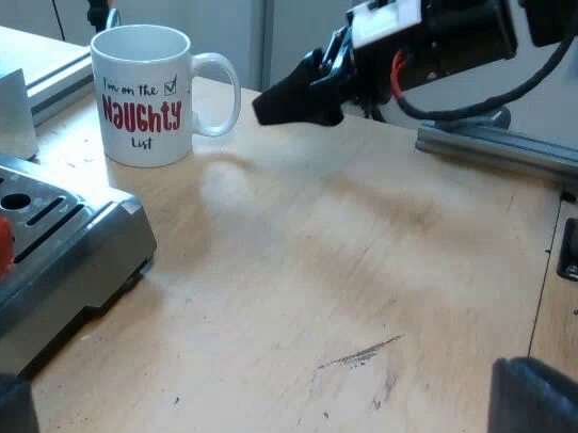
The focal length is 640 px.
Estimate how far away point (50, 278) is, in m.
0.366
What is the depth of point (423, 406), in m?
0.375
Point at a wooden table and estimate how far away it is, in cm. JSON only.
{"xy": [322, 299], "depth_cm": 44.3}
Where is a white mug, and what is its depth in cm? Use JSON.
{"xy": [143, 96], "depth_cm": 51.5}
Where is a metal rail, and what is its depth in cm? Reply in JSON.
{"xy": [498, 144], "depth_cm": 58.0}
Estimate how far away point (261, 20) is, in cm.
129.9
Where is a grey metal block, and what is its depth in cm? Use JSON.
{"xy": [2, 107], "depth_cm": 51.2}
